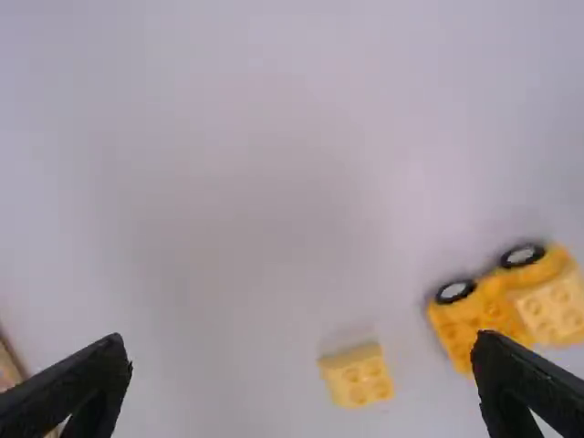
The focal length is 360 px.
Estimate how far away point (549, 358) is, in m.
0.247
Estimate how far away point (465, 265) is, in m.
0.246
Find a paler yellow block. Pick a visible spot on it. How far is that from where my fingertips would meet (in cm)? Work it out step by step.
Where the fingertips would meet: pixel (301, 351), depth ≈ 9.5 cm
Paler yellow block: pixel (356, 374), depth ≈ 24.3 cm
Forward = object depth - fingertip depth = 24.3 - 9.5 = 14.8 cm
Right of the fingertips ≈ 3.8 cm
Down from the fingertips ≈ 7.0 cm
Total distance = sqrt(forward^2 + right^2 + down^2) = sqrt(14.8^2 + 3.8^2 + 7.0^2) = 16.8 cm
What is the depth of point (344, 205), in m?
0.251
